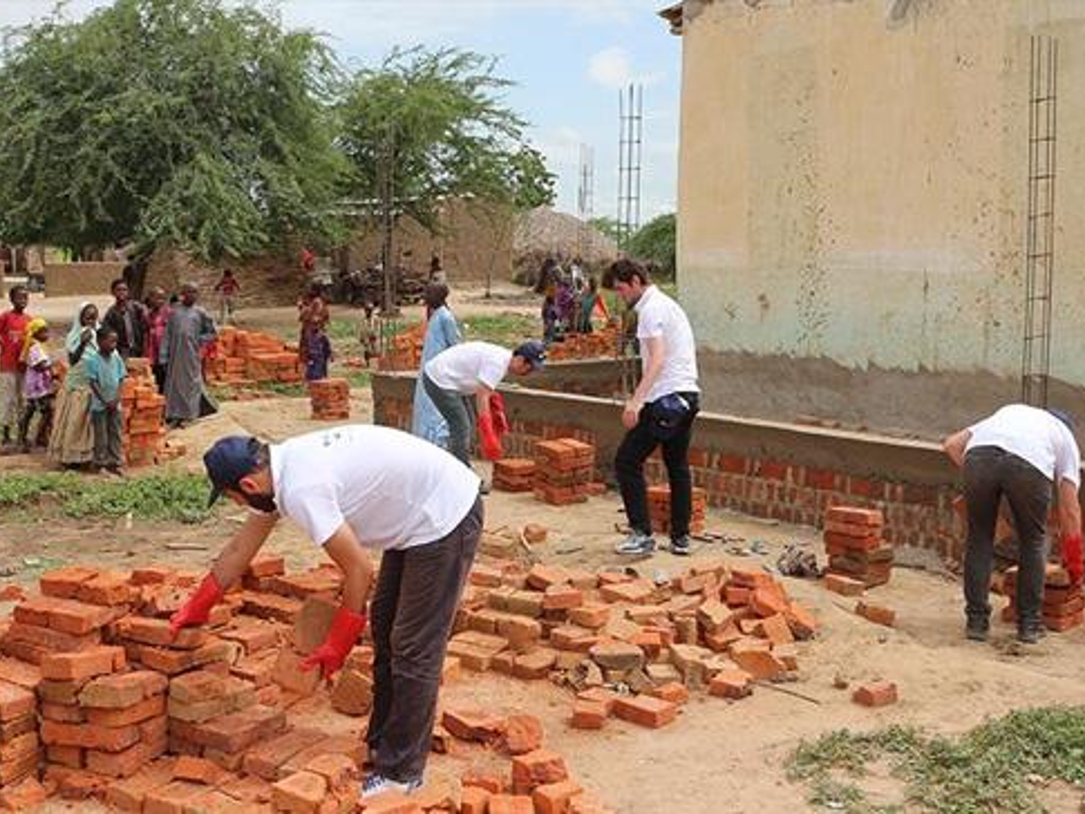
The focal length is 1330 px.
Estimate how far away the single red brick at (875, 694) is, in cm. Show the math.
Opposite edges: (852, 697), (898, 692)
True size: about 19.9 cm
Apparent size = sqrt((898 - 852)^2 + (697 - 692)^2) = 46 px
Distance from the camera = focal length * true size / apparent size = 1330 * 19.9 / 46 = 575.4 cm
